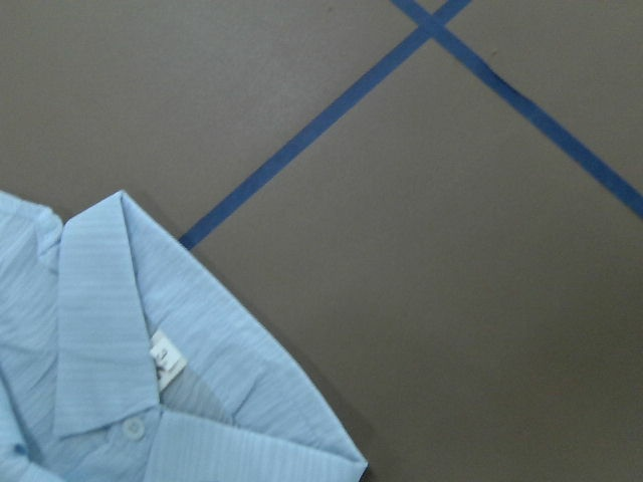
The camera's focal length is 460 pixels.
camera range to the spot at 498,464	220mm
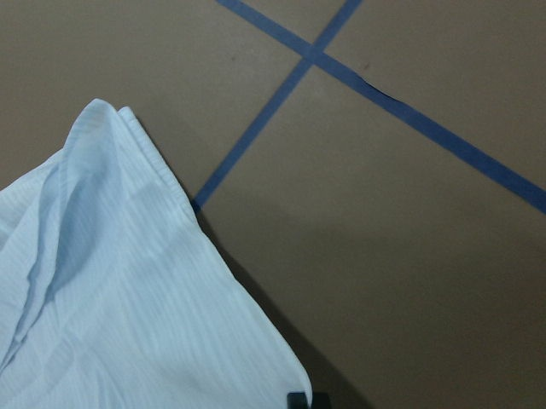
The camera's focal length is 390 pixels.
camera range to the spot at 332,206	247mm
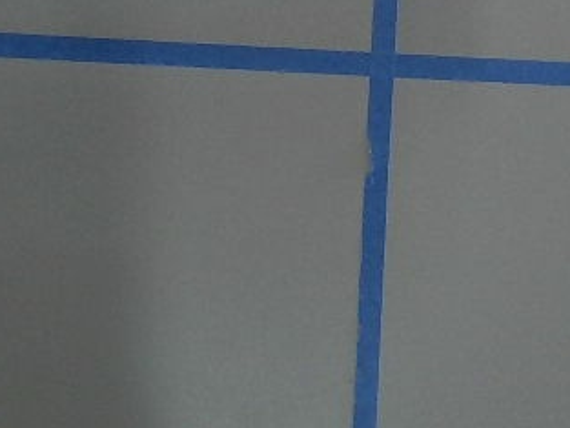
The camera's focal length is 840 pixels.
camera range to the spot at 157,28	337mm
